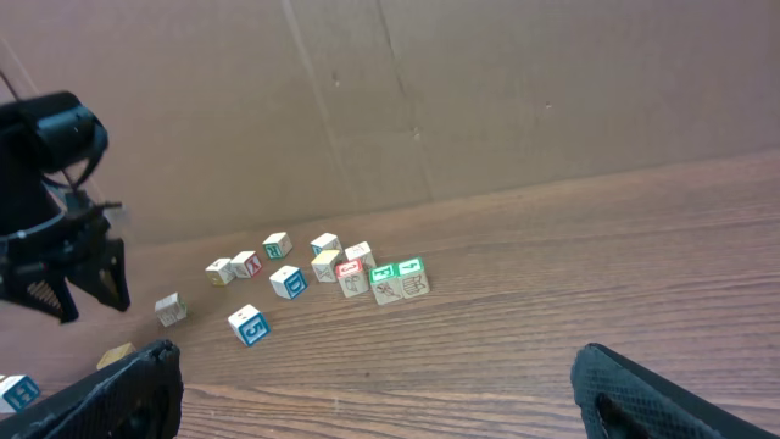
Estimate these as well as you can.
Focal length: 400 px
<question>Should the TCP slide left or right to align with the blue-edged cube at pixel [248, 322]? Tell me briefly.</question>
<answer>I'm going with left.</answer>
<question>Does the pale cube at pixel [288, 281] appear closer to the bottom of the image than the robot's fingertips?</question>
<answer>No.</answer>
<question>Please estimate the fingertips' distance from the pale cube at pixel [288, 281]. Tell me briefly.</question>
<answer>I estimate 43.0 cm.</answer>
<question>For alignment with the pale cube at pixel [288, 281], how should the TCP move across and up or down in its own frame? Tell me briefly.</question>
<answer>Shift 12.8 cm left and 21.1 cm down.</answer>
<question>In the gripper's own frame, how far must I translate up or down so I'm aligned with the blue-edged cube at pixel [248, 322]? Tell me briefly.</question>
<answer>The gripper should go 21.8 cm down.</answer>
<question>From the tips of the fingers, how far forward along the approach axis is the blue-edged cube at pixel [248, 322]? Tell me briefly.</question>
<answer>Around 27.9 cm to go.</answer>
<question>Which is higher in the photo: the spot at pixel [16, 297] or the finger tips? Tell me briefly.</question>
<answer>The spot at pixel [16, 297] is higher in the photo.</answer>
